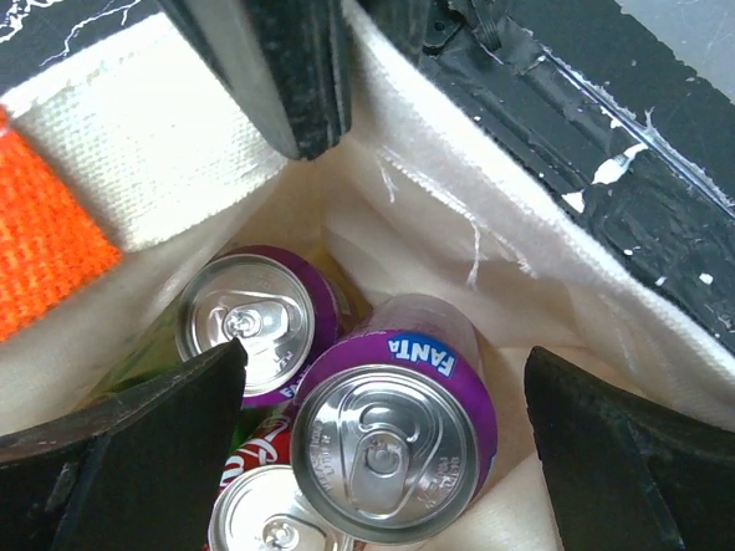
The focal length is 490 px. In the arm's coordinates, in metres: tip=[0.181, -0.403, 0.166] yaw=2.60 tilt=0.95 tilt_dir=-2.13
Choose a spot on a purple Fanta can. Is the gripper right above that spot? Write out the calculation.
Purple Fanta can: pixel (393, 440)
Going straight down, the gripper lands at: (383, 360)
Error right in the image ≈ 0.003 m
Error up in the image ≈ -0.022 m
Image right, in the arm's axes = (cos(yaw), sin(yaw)) = (cos(2.60), sin(2.60)) = (-0.857, 0.516)
Image up, in the arm's axes = (-sin(yaw), cos(yaw)) = (-0.516, -0.857)
Move = error right × image right + error up × image up = 0.003 × (-0.857, 0.516) + (-0.022) × (-0.516, -0.857) = (0.009, 0.020) m
Goal = tip + move = (0.181, -0.403) + (0.009, 0.020) = (0.190, -0.383) m
Distance to move = √(0.009² + 0.020²) = 0.022 m
Lined up (within 0.02 m)? 0.022 ≥ 0.02, so no
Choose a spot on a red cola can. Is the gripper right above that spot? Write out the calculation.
Red cola can: pixel (266, 447)
Going straight down, the gripper lands at: (383, 360)
Error right in the image ≈ -0.044 m
Error up in the image ≈ -0.035 m
Image right, in the arm's axes = (cos(yaw), sin(yaw)) = (cos(2.60), sin(2.60)) = (-0.857, 0.516)
Image up, in the arm's axes = (-sin(yaw), cos(yaw)) = (-0.516, -0.857)
Move = error right × image right + error up × image up = -0.044 × (-0.857, 0.516) + (-0.035) × (-0.516, -0.857) = (0.056, 0.007) m
Goal = tip + move = (0.181, -0.403) + (0.056, 0.007) = (0.237, -0.396) m
Distance to move = √(0.056² + 0.007²) = 0.056 m
Lined up (within 0.02 m)? 0.056 ≥ 0.02, so no
